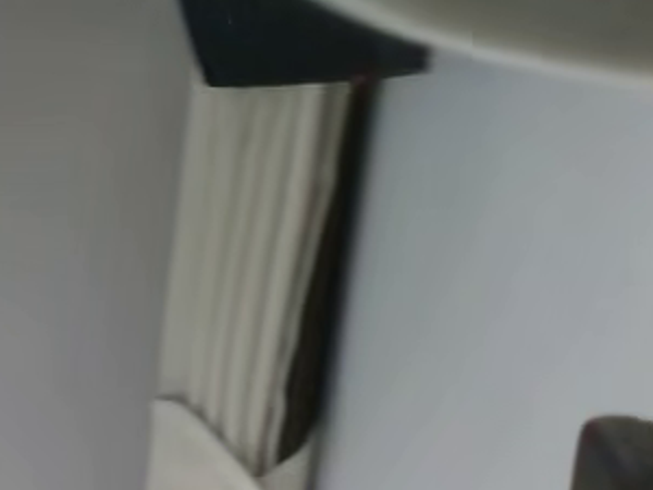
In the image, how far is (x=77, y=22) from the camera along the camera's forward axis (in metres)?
1.394

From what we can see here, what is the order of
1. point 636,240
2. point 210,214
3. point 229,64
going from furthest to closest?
point 210,214 → point 229,64 → point 636,240

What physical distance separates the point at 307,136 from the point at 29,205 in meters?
0.328

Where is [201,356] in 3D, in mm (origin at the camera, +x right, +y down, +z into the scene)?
(-121, 108, 1285)

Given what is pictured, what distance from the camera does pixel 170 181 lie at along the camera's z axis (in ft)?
4.621

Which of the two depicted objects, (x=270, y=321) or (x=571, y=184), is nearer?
(x=571, y=184)

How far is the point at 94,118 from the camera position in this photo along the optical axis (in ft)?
4.567

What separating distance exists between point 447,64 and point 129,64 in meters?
0.466

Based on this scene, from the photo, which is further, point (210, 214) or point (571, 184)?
point (210, 214)

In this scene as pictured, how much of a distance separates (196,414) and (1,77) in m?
0.416

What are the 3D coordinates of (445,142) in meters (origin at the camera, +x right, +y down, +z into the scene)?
(0.091, -0.079, 1.038)

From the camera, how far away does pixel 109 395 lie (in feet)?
4.515

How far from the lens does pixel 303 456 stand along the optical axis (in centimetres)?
122.5

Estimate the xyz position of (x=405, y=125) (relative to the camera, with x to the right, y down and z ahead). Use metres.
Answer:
(0.067, -0.102, 1.136)

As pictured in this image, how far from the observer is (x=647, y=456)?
0.119 m

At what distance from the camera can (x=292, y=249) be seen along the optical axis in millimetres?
1224

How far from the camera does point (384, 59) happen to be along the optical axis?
0.962 meters

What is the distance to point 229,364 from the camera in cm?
125.7

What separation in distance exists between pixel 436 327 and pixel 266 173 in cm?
32.9

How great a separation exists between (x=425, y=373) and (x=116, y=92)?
1.827 ft

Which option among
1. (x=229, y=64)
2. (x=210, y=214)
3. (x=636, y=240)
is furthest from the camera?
(x=210, y=214)

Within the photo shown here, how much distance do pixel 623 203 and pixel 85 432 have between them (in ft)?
2.518
